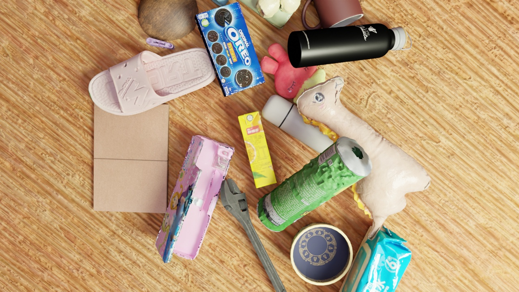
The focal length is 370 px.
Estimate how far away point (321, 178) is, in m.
0.59
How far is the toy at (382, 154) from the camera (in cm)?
63.5
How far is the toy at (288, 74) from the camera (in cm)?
68.4
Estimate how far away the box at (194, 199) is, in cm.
67.5
